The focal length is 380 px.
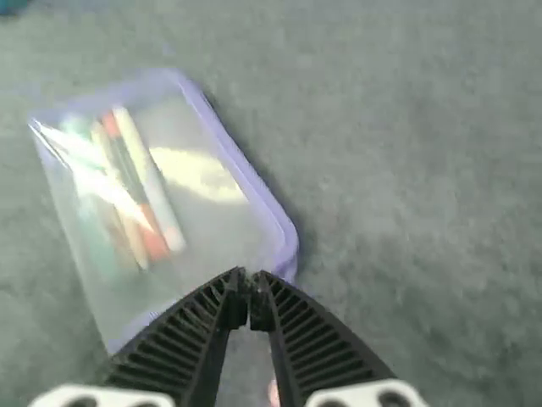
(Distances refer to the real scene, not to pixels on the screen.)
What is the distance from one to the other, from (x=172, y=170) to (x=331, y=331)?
0.217 meters

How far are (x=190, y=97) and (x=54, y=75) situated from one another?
0.141 meters

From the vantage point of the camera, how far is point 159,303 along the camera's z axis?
0.770ft

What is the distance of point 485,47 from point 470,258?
0.188 metres

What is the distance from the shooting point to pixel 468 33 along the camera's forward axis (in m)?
0.322

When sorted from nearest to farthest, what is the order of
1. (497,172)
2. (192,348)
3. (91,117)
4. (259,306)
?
1. (192,348)
2. (259,306)
3. (497,172)
4. (91,117)

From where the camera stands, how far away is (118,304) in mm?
237

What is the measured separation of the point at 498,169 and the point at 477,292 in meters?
0.088

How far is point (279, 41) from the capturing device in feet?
1.125

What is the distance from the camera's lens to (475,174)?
0.254 meters

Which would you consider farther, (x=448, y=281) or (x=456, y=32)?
(x=456, y=32)

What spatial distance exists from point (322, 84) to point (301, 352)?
0.259 m

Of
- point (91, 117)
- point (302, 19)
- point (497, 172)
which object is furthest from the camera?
point (302, 19)

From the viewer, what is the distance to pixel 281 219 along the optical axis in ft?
0.831

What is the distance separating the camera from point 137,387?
0.076m

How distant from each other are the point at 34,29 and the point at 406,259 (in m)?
0.430

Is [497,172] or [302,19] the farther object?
[302,19]

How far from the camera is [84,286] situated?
0.808 ft

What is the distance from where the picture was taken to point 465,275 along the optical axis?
223 millimetres

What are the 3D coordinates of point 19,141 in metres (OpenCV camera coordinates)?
(-0.215, -0.052, 0.317)

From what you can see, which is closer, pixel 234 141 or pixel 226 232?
pixel 226 232

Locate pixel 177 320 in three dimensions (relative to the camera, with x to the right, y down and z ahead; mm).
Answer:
(-27, 31, 100)

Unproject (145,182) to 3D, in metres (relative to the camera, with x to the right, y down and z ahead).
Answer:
(-0.099, -0.016, 0.281)
